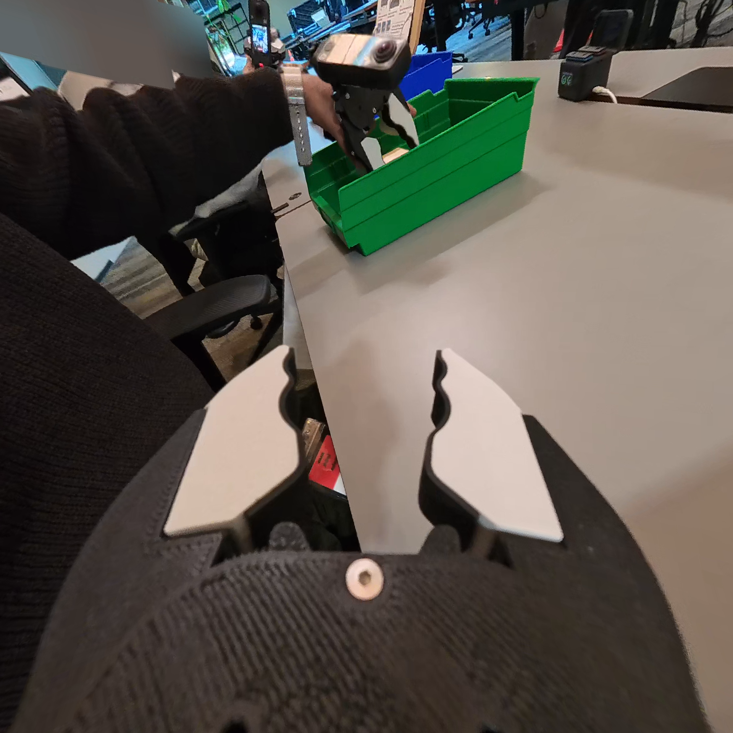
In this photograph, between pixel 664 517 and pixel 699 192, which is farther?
pixel 699 192

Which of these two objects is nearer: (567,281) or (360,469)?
(360,469)

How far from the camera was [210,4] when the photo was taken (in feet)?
13.94

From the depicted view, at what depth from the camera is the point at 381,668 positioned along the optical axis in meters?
0.04

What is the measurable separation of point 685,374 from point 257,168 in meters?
1.14

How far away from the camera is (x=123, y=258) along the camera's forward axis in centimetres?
376.2

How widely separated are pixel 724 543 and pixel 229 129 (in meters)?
0.57

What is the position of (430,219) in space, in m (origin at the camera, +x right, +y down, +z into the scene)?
(0.093, -0.215, 0.449)

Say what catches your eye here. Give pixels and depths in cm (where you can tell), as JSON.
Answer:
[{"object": "grey table", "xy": [555, 297], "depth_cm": 29.2}, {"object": "cube", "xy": [394, 155]}, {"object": "green bin", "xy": [428, 186], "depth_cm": 41.2}, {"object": "office chair", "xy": [222, 301], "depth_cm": 42.1}]

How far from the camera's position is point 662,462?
0.616 ft

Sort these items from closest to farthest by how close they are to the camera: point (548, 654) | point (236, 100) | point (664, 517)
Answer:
point (548, 654), point (664, 517), point (236, 100)

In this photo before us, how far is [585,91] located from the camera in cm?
51.6

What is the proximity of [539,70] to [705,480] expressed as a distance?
3.093ft

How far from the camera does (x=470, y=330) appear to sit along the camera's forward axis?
30.3cm

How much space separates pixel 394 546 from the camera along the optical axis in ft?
0.69

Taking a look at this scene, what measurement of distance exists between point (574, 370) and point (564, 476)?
0.678 feet

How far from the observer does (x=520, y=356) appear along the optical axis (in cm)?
26.7

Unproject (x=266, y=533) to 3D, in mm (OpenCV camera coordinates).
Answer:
(-22, 37, 68)
